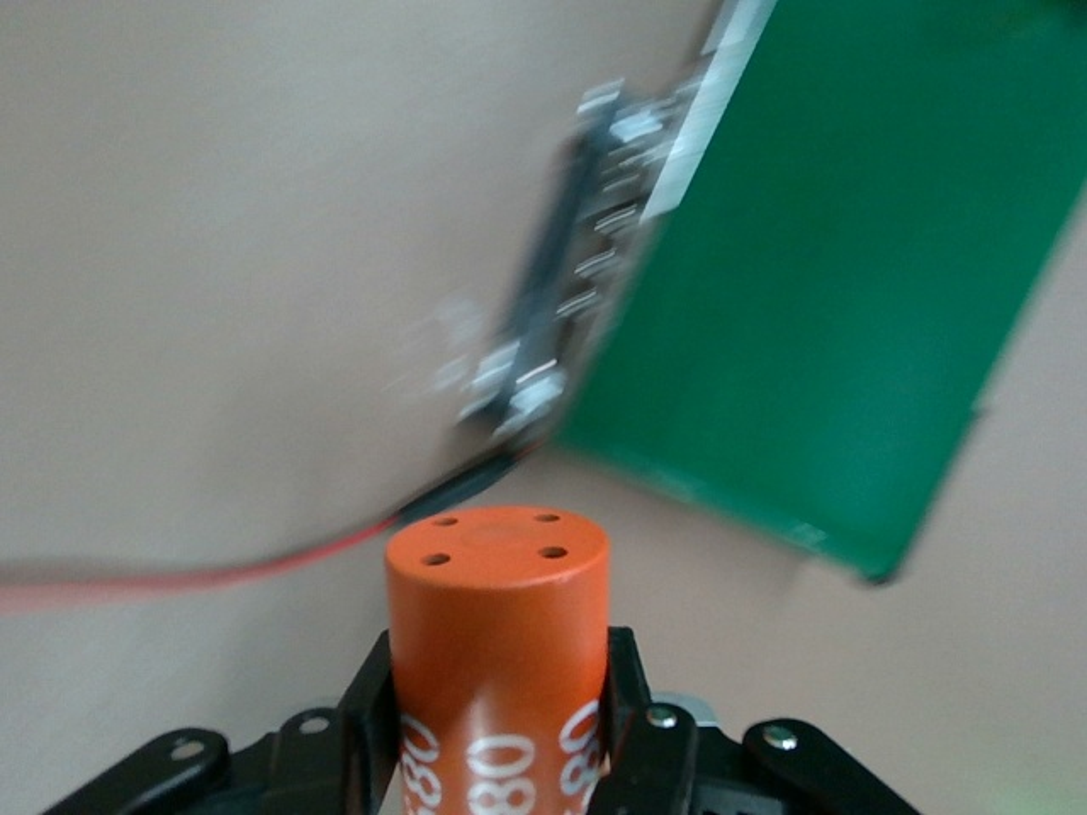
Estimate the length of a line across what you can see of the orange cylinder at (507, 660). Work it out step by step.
Actual size ≈ 4.1 cm
Endpoints: (393, 660), (605, 660)
Apparent size = 605 - 393 = 212 px
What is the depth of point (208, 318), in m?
0.238
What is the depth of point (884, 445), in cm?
23.9
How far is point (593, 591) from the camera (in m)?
0.123
